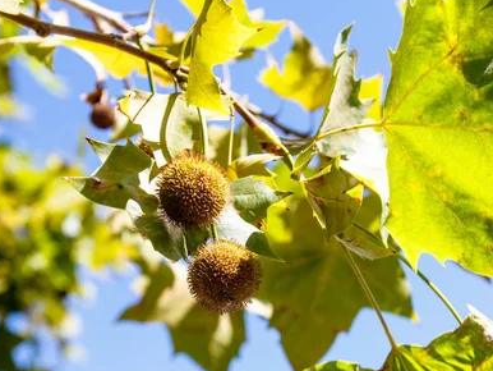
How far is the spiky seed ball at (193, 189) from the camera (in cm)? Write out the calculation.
Opposite edges: (191, 150), (191, 228)
Actual size ≈ 3.1 cm
Size in pixels = 228 − 150 = 78 px
Focal length ≈ 1170 px
Depth = focal length × actual size ÷ size in pixels = 1170 × 3.1 ÷ 78 = 46.5 cm
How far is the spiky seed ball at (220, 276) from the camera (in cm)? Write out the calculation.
Opposite edges: (187, 277), (262, 277)
Actual size ≈ 3.0 cm
Size in pixels = 262 − 187 = 75 px
Depth = focal length × actual size ÷ size in pixels = 1170 × 3.0 ÷ 75 = 46.8 cm
